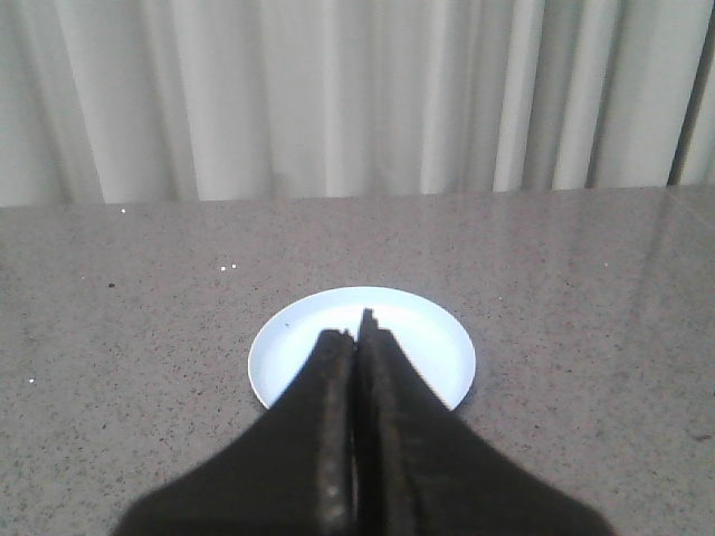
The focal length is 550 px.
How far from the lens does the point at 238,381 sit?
0.45 m

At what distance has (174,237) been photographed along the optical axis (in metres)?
0.67

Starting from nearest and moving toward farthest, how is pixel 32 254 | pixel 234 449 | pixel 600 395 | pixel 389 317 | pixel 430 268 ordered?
pixel 234 449 → pixel 600 395 → pixel 389 317 → pixel 430 268 → pixel 32 254

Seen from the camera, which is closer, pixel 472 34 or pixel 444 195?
pixel 472 34

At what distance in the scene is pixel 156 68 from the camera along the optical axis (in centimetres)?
70.8

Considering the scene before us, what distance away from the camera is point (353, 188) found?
2.523 ft

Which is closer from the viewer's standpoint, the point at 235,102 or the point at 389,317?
the point at 389,317

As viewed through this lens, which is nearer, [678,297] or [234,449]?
[234,449]

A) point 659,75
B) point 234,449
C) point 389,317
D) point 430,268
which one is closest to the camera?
point 234,449

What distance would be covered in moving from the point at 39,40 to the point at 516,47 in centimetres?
59.3

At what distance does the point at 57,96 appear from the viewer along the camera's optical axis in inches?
28.50

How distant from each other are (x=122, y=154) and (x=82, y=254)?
16.4 cm

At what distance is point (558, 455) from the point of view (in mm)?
380

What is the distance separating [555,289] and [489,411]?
0.19 meters

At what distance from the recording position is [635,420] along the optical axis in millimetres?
403

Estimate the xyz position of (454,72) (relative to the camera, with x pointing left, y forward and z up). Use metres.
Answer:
(-0.120, 0.688, 0.214)

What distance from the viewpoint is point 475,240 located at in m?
0.64

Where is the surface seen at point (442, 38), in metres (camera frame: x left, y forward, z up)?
(-0.102, 0.662, 0.246)

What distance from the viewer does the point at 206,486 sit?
6.2cm

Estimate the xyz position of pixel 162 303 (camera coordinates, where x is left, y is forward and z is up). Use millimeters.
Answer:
(196, 549, -60)

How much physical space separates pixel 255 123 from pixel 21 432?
17.90 inches

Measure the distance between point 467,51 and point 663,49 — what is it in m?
0.25

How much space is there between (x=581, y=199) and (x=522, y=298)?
261 mm
